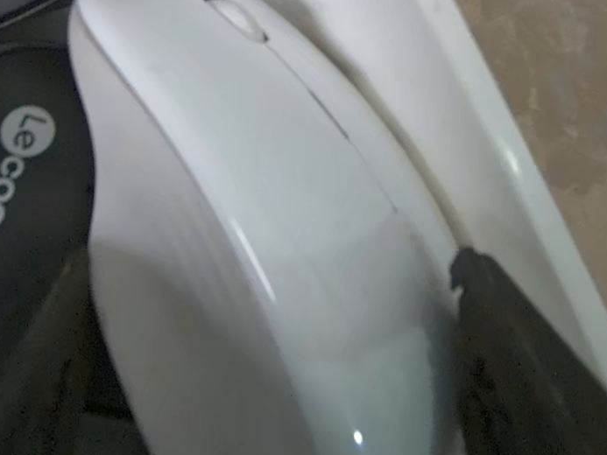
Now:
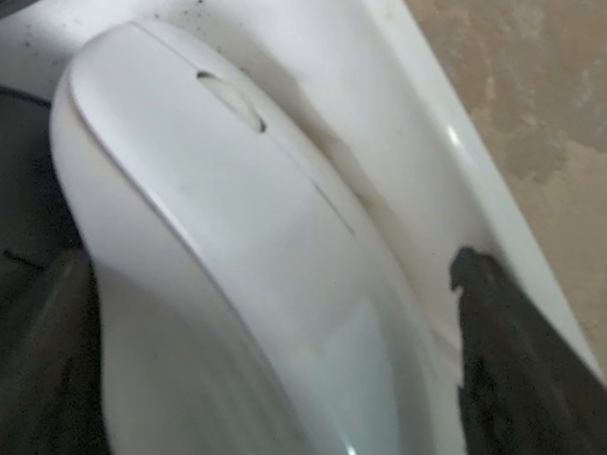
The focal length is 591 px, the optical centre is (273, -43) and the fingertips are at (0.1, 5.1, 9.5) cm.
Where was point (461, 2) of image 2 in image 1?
[507, 12]
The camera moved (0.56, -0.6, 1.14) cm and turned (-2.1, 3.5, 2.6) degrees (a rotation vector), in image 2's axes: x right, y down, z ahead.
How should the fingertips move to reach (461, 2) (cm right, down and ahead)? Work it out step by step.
In image 1: (507, 12)
Lens distortion: small
With the camera's turn undone = (507, 12) rotated by (2.1, -3.5, -2.6) degrees = (467, -20)
Parallax in y = -20 − 2 = -22 px
Pixels from centre = -20 − (-43) = 23 px
Depth = (focal length × move down − pixels from centre × move ahead) ÷ parallax = (591 × (-0.6) − 23 × 1.14) ÷ (-22) = (-354.6 − 26.22) ÷ (-22) = -380.82 ÷ (-22) = 17.3 cm
Right of the camera = (x − centre x) × depth ÷ focal length = (461 − 273) × 17.3 ÷ 591 = 5.5 cm
Down from the camera = (y − centre y) × depth ÷ focal length = (2 − (-43)) × 17.3 ÷ 591 = 1.3 cm
Offset = (right, down, depth) − fingertips = (5.5, 1.3, 17.3) − (0.1, 5.1, 9.5) = (5.4, -3.8, 7.8) cm
Between the fingers? no
